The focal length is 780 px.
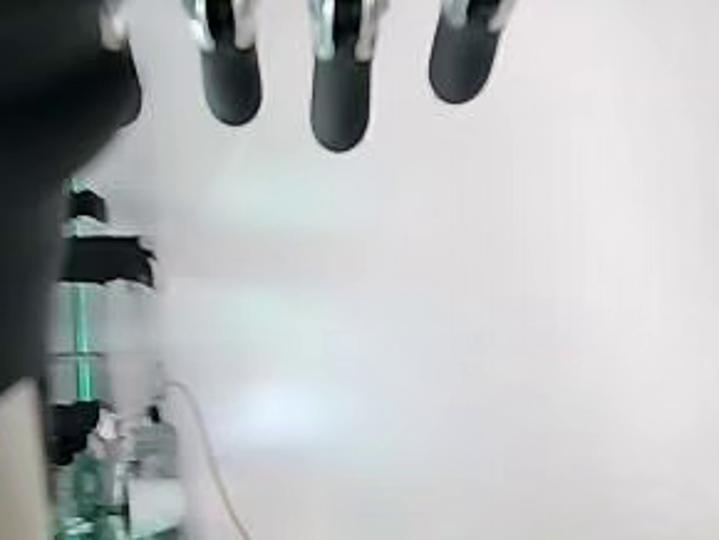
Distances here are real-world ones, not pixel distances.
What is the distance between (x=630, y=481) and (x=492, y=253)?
14.17 inches

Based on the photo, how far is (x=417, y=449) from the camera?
1.317m

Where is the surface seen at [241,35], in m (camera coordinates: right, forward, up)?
(-0.026, 0.172, 0.052)

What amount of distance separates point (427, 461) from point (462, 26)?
3.896 feet

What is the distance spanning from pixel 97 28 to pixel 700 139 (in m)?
0.900

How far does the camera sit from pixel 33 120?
0.065m

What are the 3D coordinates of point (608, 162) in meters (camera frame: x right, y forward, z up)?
(0.288, 0.988, 0.127)

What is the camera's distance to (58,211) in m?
0.075

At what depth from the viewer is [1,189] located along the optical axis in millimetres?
65

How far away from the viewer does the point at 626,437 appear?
0.962 m

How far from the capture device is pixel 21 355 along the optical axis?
77 mm

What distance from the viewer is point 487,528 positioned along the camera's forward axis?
3.825 ft

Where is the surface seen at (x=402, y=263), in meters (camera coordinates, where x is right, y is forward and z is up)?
(0.071, 1.362, 0.011)

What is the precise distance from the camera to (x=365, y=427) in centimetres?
145.7

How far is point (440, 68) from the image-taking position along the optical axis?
0.186m
